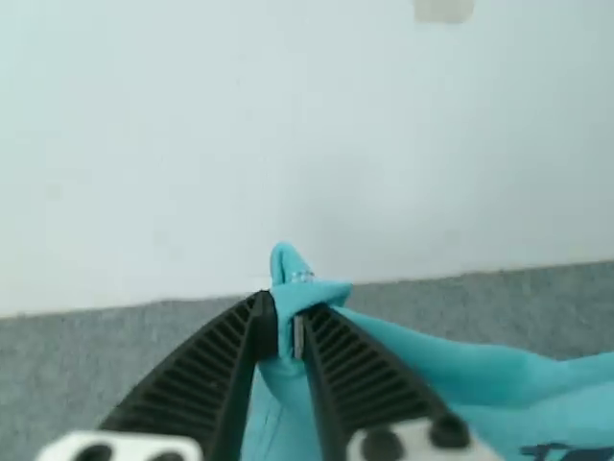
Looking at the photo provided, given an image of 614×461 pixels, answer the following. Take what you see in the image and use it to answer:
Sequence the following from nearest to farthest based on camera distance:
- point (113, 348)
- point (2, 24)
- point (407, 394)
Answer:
1. point (407, 394)
2. point (2, 24)
3. point (113, 348)

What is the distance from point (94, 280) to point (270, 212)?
22.6 centimetres

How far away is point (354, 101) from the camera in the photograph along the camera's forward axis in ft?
1.432

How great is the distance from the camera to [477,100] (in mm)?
455

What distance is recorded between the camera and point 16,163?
0.418m

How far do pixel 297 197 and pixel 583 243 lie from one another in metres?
0.422

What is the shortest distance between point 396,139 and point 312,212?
4.96 inches

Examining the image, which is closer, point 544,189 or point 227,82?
point 227,82

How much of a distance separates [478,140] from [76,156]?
1.379ft

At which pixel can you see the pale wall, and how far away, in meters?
[287,115], 0.435 meters

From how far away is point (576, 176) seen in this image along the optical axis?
1.746 feet

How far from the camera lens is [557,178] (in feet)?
1.742

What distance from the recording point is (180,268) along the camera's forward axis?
1.736 feet

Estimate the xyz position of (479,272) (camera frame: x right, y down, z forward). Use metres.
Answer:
(0.247, 0.057, 0.620)

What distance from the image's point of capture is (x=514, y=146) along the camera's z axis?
1.623 feet

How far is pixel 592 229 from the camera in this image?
59.6 cm

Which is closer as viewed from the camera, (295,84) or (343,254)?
(295,84)

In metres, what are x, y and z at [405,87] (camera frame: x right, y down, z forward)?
(0.100, -0.145, 0.436)
